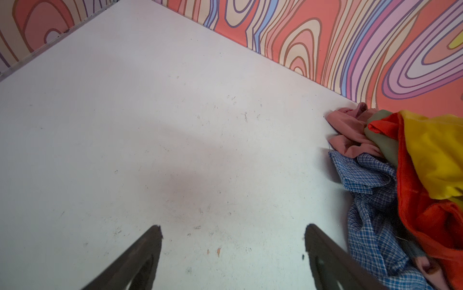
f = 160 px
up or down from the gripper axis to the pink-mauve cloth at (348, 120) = Down.
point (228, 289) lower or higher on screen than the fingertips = Lower.
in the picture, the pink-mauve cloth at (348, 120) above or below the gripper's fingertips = Above.
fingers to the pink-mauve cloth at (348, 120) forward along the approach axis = 0.273 m.
